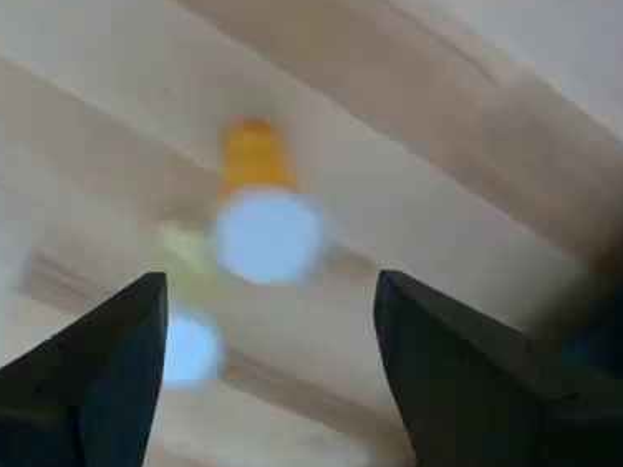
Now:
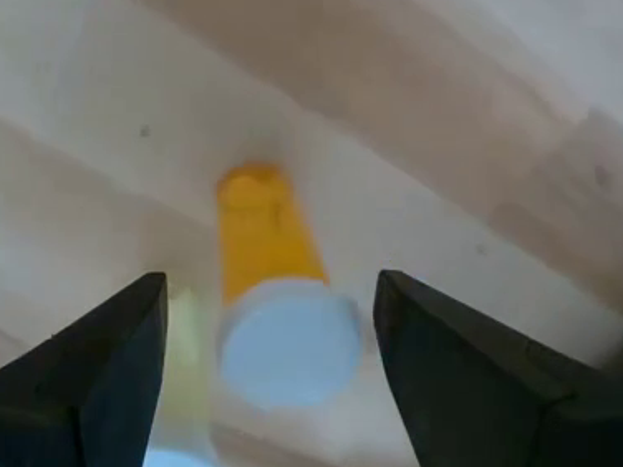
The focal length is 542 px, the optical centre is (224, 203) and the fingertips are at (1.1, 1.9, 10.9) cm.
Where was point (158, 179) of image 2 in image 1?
[176, 133]
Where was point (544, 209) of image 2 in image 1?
[492, 159]
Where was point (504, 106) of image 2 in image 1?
[451, 72]
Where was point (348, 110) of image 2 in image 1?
[326, 78]
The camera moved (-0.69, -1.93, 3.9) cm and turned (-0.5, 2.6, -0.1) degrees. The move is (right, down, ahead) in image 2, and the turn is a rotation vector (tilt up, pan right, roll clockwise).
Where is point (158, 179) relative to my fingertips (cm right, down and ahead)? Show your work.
In image 1: (176, 133)
Lens distortion: small
With the camera's turn undone = (176, 133) rotated by (0.5, -2.6, 0.1) degrees = (151, 128)
Shift in y = 128 - 179 = -51 px
Pixels from centre = 128 - 203 = -75 px
Depth = (focal length * move down - pixels from centre * move ahead) / shift = (542 * (-1.93) - (-75) * 3.9) / (-51) = (-1046.06 - (-292.5)) / (-51) = -753.56 / (-51) = 14.8 cm
Right of the camera = (x - centre x) * depth / focal length = (158 - 224) * 14.8 / 542 = -1.8 cm
Down from the camera = (y - centre y) * depth / focal length = (179 - 203) * 14.8 / 542 = -0.7 cm
From the fingertips = (right, down, depth) - fingertips = (-1.8, -0.7, 14.8) - (1.1, 1.9, 10.9) = (-2.9, -2.6, 3.9) cm
Would closing now pinch that exact spot? no
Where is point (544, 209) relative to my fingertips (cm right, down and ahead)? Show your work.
In image 1: (492, 159)
Lens distortion: small
With the camera's turn undone = (492, 159) rotated by (0.5, -2.6, 0.1) degrees = (462, 156)
Shift in x = 462 - 544 = -82 px
Pixels from centre = 462 - 224 = 238 px
Depth = (focal length * move right - pixels from centre * move ahead) / shift = (542 * (-0.69) - 238 * 3.9) / (-82) = (-373.98 - 928.2) / (-82) = -1302.18 / (-82) = 15.9 cm
Right of the camera = (x - centre x) * depth / focal length = (544 - 224) * 15.9 / 542 = 9.4 cm
Down from the camera = (y - centre y) * depth / focal length = (209 - 203) * 15.9 / 542 = 0.2 cm
From the fingertips = (right, down, depth) - fingertips = (9.4, 0.2, 15.9) - (1.1, 1.9, 10.9) = (8.3, -1.7, 5.0) cm
Would closing now pinch that exact spot? no
